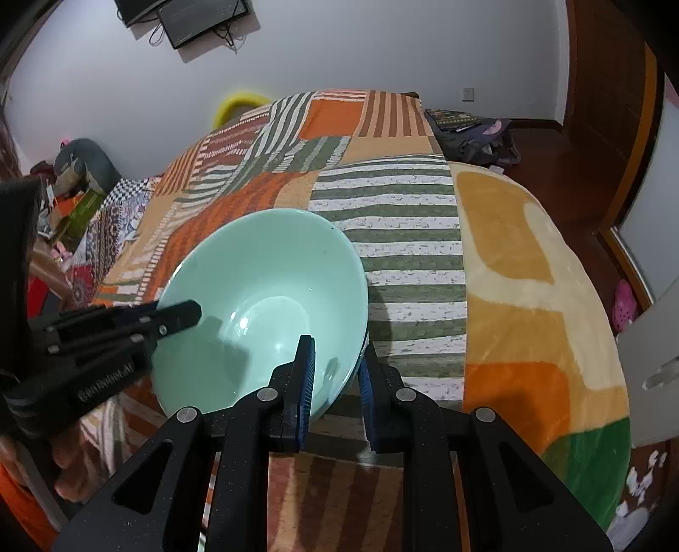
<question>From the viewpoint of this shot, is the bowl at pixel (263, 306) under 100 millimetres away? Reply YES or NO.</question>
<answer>NO</answer>
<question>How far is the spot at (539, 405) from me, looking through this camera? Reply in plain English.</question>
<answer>Seen from the camera, the spot at (539, 405) lies at a depth of 109 millimetres.</answer>
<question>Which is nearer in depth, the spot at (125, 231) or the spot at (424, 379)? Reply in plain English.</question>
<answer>Out of the spot at (125, 231) and the spot at (424, 379), closest to the camera is the spot at (424, 379).</answer>
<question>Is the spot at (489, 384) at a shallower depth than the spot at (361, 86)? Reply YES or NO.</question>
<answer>YES</answer>
